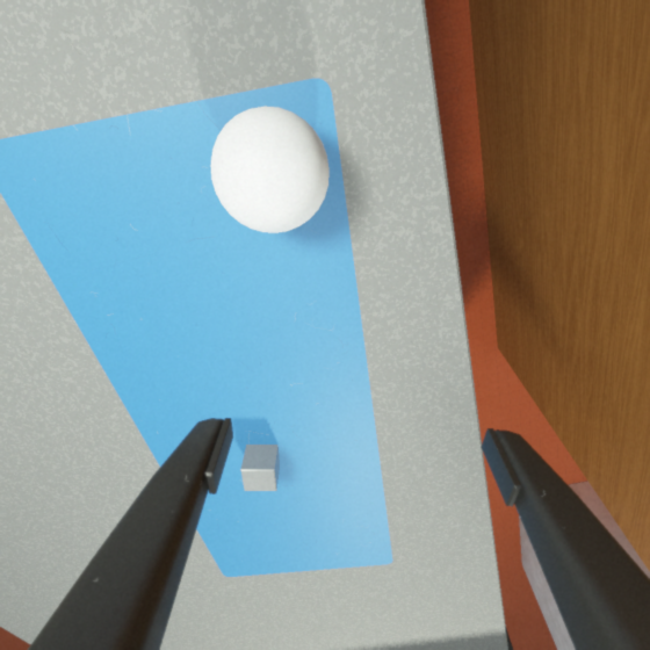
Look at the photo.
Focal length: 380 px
> Could you figure out which of the block at pixel (260, 468) and the ball at pixel (269, 170) is farther away? Reply in plain English.
The block is deeper.
> Where along the depth axis is point (144, 149), counting from the camera? (Unit: cm) Reply in plain English.
That's 24.3 centimeters.
> Pick the nearer of point (231, 182) and point (47, 369). Reply in plain English.
Point (231, 182) is nearer the lens.
> Estimate the extra distance from the camera to point (472, 412) compared with point (170, 182). (Unit: cm) Reply in plain English.
Point (472, 412) sits 10.7 centimeters further back.
> How far into the scene is point (334, 477), counting from the camera? (Unit: cm) Reply in plain English.
Roughly 41.0 centimeters from the viewpoint.
